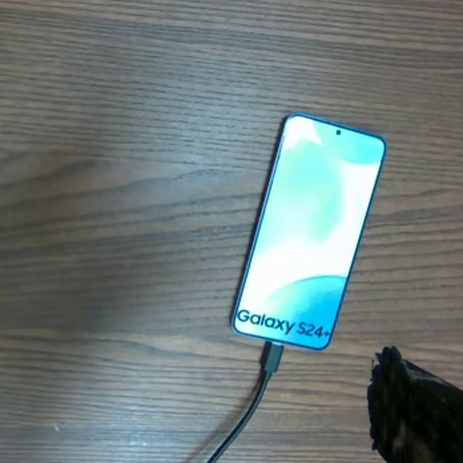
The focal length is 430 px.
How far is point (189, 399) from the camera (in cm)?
31.8
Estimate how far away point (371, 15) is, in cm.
29.8
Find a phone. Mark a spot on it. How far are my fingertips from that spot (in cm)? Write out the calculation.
Where the fingertips would meet: at (169, 377), depth ≈ 9.5 cm
Phone: at (329, 156), depth ≈ 29.8 cm
Ahead = object depth - fingertip depth = 29.8 - 9.5 = 20.3 cm
Right of the fingertips ≈ 10.9 cm
Down from the fingertips ≈ -8.1 cm
Total distance = √(ahead² + right² + down²) = √(20.3² + 10.9² + (-8.1)²) = 24.4 cm
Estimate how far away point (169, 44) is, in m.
0.29
